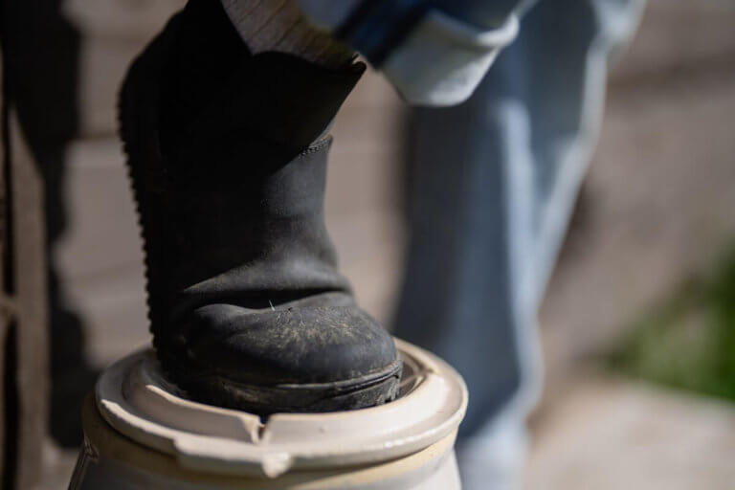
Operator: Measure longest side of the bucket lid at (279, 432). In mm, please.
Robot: Approximately 173 mm
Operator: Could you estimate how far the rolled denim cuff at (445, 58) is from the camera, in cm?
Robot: Approximately 58 cm
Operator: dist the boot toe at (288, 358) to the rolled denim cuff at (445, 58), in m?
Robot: Approximately 0.16 m
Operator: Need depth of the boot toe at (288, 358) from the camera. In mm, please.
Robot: Approximately 589 mm
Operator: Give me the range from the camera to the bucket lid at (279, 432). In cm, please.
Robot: Approximately 58 cm
